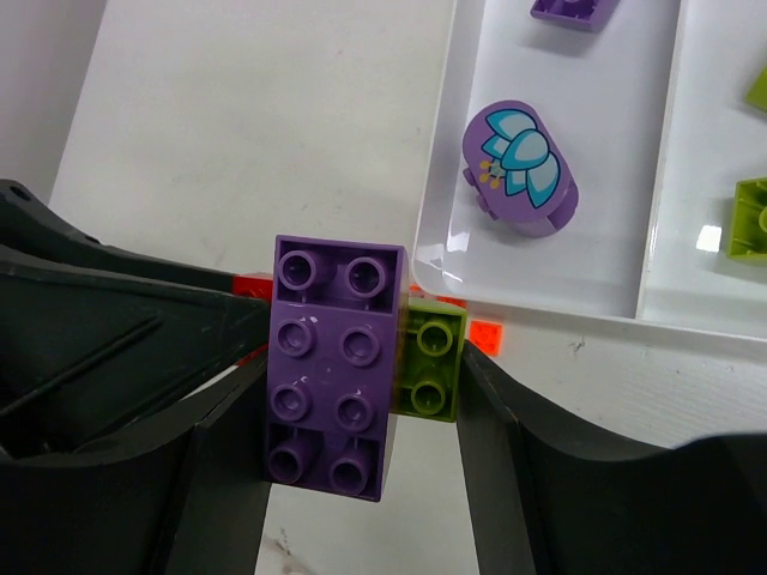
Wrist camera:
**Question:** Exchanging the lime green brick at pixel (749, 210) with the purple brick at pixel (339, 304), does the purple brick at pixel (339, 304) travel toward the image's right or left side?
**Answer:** Right.

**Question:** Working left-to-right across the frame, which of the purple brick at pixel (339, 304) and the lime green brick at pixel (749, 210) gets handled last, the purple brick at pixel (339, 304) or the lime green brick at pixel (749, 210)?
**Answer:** The lime green brick.

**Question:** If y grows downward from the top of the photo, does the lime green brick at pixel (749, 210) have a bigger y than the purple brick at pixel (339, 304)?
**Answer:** No.

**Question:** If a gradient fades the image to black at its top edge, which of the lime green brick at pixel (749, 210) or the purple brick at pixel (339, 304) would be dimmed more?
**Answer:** The lime green brick.

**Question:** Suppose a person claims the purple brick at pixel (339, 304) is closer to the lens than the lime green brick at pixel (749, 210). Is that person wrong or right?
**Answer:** Right.

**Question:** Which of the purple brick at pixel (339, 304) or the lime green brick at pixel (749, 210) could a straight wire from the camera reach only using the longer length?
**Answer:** The lime green brick.

